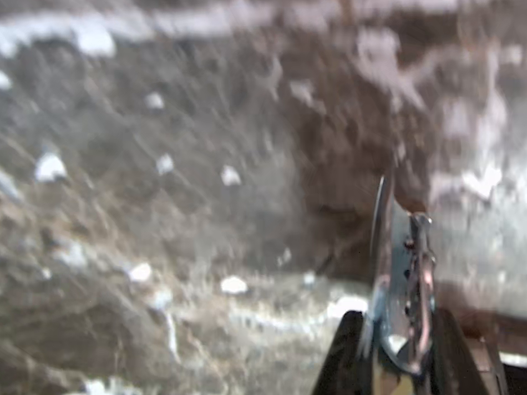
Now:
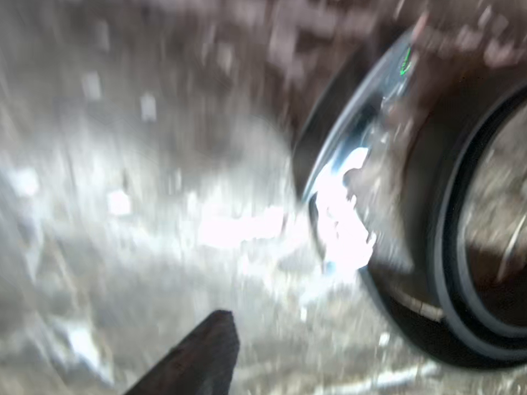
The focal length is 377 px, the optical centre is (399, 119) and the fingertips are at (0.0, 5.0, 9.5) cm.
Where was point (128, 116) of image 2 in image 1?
[212, 189]
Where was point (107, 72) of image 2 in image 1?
[174, 144]
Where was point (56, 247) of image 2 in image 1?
[187, 329]
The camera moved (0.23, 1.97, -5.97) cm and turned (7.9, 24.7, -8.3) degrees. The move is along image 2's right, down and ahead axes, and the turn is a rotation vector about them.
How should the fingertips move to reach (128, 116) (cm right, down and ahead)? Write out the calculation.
Match in image 1: (212, 189)
Lens distortion: small
Without the rotation = (212, 189) rotated by (-7.9, -24.7, 8.3) degrees = (-104, 232)
Disparity in x = -104 - 128 = -232 px
Pixels from centre = -104 - 399 = -503 px
Depth = (focal length * move right - pixels from centre * move ahead) / disparity = (377 * 0.23 - (-503) * (-5.97)) / (-232) = (86.71 - 3002.91) / (-232) = -2916.2 / (-232) = 12.6 cm
Right of the camera = (x - centre x) * depth / focal length = (128 - 399) * 12.6 / 377 = -9.1 cm
Down from the camera = (y - centre y) * depth / focal length = (116 - 119) * 12.6 / 377 = -0.1 cm
From the fingertips = (right, down, depth) - fingertips = (-9.1, -0.1, 12.6) - (0.0, 5.0, 9.5) = (-9.1, -5.1, 3.1) cm
Between the fingers? no
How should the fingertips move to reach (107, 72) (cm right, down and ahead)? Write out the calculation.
Match in image 1: (174, 144)
Lens distortion: small
Without the rotation = (174, 144) rotated by (-7.9, -24.7, 8.3) degrees = (-165, 158)
Disparity in x = -165 - 107 = -272 px
Pixels from centre = -165 - 399 = -564 px
Depth = (focal length * move right - pixels from centre * move ahead) / disparity = (377 * 0.23 - (-564) * (-5.97)) / (-272) = (86.71 - 3367.08) / (-272) = -3280.37 / (-272) = 12.1 cm
Right of the camera = (x - centre x) * depth / focal length = (107 - 399) * 12.1 / 377 = -9.4 cm
Down from the camera = (y - centre y) * depth / focal length = (72 - 119) * 12.1 / 377 = -1.5 cm
From the fingertips = (right, down, depth) - fingertips = (-9.4, -1.5, 12.1) - (0.0, 5.0, 9.5) = (-9.4, -6.5, 2.6) cm
Between the fingers? no
